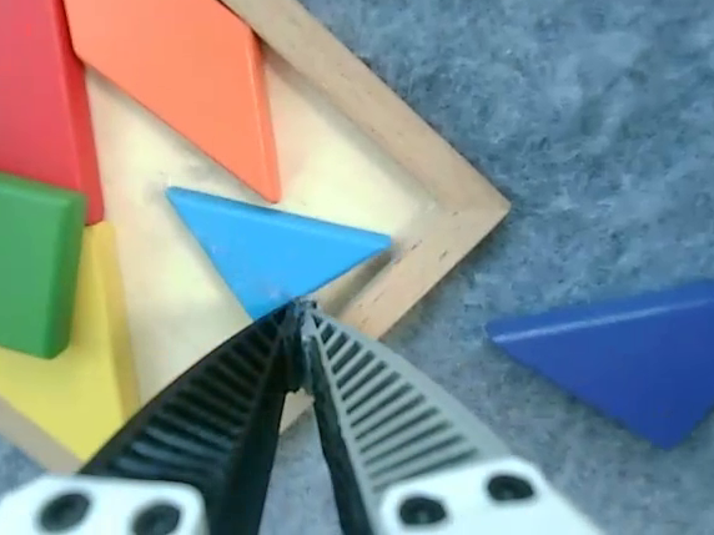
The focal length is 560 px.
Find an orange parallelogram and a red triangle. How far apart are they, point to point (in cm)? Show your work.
Orange parallelogram: at (170, 61), depth ≈ 10.7 cm
Red triangle: at (0, 61), depth ≈ 11.0 cm
Gap across the image ≈ 3.4 cm
Depth gap = 11.0 − 10.7 = 0.3 cm
Straight-line distance = √(gap across the image² + depth gap²) = √(3.4² + 0.3²) = 3.4 cm
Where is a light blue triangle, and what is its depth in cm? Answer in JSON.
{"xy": [275, 255], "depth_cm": 11.7}
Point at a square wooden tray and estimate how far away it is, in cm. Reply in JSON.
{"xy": [433, 186], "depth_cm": 11.1}
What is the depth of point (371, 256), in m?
0.12
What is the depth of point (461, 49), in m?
0.11
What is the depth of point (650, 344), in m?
0.11
